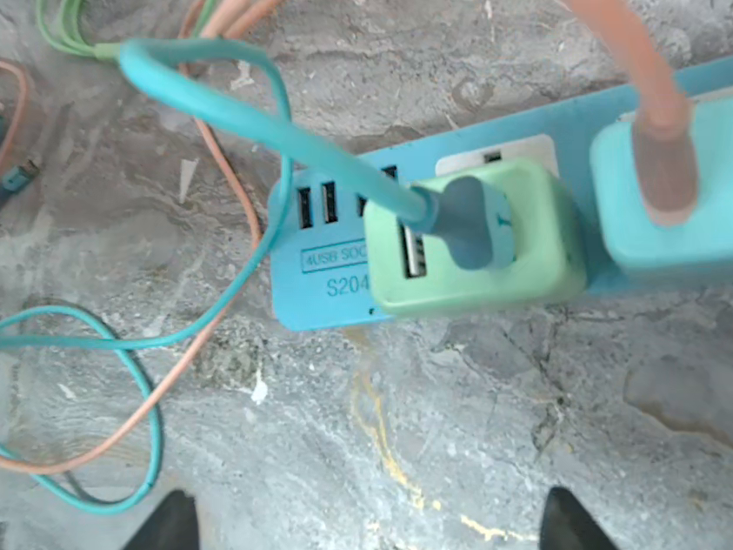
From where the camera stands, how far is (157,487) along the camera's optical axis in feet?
0.846

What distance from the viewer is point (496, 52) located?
19.7 centimetres

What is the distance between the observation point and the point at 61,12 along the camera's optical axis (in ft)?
0.993

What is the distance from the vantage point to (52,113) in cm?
31.2

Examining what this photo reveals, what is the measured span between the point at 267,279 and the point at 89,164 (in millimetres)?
128

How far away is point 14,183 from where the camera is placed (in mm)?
317

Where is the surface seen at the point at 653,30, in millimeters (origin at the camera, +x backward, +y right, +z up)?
(-174, 90, 72)

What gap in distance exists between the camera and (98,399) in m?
0.278

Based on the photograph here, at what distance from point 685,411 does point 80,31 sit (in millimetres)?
324

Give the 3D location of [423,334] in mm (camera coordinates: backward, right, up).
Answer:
(-206, 19, -18)

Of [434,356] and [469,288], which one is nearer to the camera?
[469,288]

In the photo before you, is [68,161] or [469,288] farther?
[68,161]

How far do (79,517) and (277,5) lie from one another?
230 millimetres

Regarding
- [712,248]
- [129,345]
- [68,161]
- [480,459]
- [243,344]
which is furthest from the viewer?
[68,161]

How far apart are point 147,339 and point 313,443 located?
92 millimetres

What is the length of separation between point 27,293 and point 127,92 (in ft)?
0.365

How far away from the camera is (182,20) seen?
0.271 meters

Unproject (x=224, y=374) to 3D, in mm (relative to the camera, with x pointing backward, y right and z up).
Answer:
(-245, -58, -36)

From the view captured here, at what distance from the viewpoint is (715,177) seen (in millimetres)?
99

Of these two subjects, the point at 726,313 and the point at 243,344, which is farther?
the point at 243,344

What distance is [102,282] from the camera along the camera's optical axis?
283 mm

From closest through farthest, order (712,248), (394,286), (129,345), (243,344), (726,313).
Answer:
(712,248)
(394,286)
(726,313)
(243,344)
(129,345)

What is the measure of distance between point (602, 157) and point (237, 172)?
174 mm
